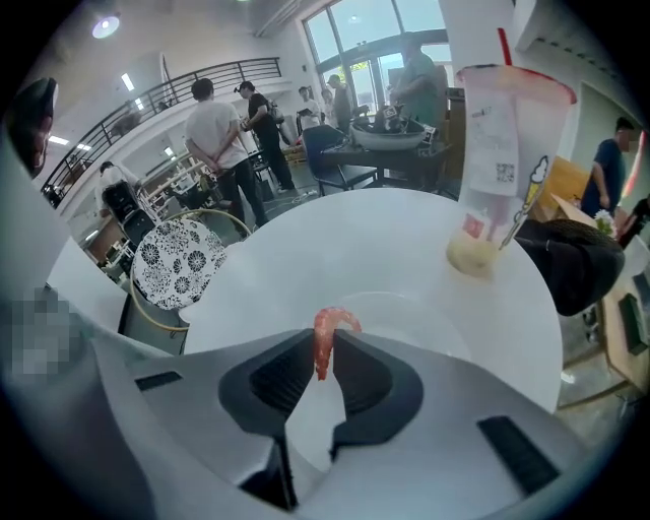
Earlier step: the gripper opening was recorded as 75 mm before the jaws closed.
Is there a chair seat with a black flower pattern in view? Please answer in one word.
Yes
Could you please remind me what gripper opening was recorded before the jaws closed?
75 mm
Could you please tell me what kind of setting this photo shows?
It is a bright indoor space with tall windows, tables, chairs and several people.
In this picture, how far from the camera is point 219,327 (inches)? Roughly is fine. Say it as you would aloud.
Seven inches.
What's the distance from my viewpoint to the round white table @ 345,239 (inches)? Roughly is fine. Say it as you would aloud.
Nine inches.
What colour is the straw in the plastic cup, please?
The straw is red.
